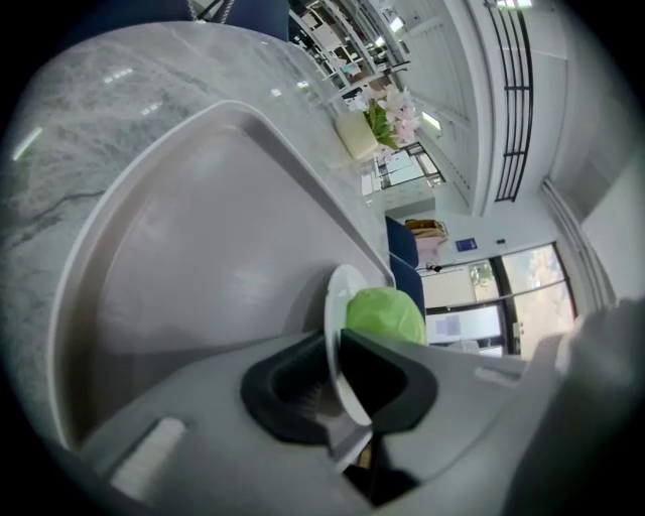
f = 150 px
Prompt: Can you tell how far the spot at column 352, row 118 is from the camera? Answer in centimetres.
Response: 29.1 centimetres

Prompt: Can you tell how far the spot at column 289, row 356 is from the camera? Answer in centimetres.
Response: 6.7 centimetres

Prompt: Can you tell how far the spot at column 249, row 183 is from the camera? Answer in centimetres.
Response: 9.7 centimetres

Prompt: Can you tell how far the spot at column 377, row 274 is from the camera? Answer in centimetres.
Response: 29.9 centimetres

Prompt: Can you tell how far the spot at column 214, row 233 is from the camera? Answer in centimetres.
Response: 7.4 centimetres

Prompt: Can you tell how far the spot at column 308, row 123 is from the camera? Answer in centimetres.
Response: 20.5 centimetres

